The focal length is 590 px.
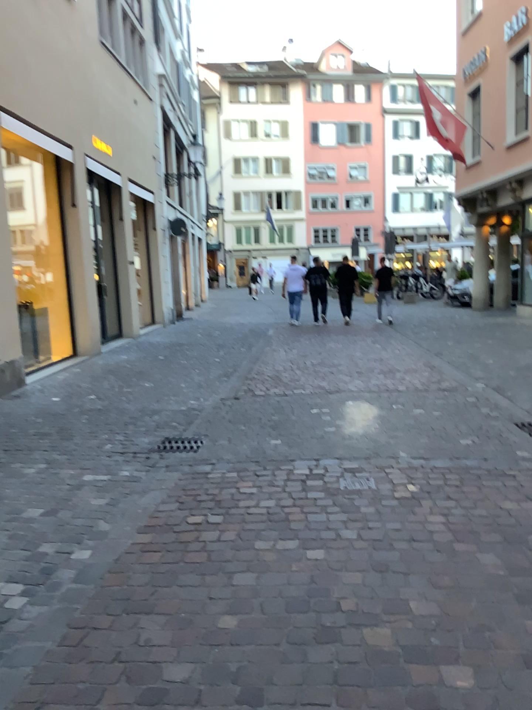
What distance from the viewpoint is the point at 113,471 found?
423cm

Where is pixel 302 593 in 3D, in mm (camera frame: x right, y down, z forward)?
(154, 1019, 2430)

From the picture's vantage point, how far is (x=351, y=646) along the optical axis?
6.77ft

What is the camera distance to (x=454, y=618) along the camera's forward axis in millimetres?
2201

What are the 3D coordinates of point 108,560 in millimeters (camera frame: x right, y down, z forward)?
(-763, 1036, 2857)

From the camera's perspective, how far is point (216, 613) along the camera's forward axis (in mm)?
2326

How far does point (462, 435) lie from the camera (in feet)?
15.2

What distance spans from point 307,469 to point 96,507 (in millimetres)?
1414

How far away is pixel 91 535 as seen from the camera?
124 inches

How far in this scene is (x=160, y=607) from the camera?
2.40m

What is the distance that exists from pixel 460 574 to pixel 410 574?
0.69 ft

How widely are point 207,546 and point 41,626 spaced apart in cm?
86

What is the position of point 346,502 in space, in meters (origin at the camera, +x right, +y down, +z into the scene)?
(0.47, 0.89, 3.39)

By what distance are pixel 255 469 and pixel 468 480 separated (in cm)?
143

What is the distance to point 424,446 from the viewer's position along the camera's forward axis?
441 centimetres

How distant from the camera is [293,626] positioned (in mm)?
2203
